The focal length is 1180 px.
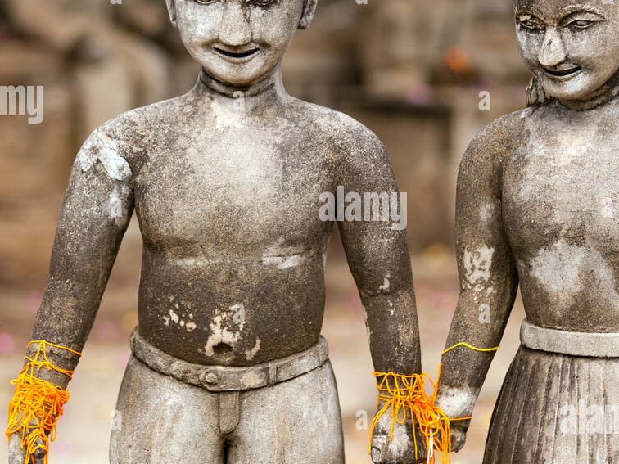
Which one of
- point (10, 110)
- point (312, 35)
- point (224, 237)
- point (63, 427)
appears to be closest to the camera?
point (224, 237)

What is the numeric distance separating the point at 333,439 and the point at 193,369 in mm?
441

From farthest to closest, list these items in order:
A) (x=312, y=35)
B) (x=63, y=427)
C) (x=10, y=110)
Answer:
(x=312, y=35) → (x=10, y=110) → (x=63, y=427)

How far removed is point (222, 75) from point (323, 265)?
0.61m

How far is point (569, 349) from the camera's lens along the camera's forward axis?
317 centimetres

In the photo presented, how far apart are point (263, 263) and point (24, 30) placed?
24.2 feet

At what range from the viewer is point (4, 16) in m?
10.7

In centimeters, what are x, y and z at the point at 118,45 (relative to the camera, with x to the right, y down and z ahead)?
(-160, -156, 1000)

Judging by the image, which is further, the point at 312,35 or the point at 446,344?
the point at 312,35

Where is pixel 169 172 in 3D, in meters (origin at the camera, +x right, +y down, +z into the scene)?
(-0.38, -0.16, 3.21)

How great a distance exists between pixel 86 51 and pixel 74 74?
0.71ft

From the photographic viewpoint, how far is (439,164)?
1045 centimetres

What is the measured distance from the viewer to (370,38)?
10.7 meters

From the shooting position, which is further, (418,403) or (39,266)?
(39,266)

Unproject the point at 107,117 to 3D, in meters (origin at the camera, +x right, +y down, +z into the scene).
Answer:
(-1.58, -0.90, 9.33)

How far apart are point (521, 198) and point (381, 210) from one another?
0.39m

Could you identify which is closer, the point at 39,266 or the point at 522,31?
the point at 522,31

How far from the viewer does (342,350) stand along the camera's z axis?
8.10 meters

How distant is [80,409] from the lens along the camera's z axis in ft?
22.7

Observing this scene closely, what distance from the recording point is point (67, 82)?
9368 mm

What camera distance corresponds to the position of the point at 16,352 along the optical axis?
321 inches

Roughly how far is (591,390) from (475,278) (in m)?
0.46

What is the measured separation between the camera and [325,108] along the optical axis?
341cm
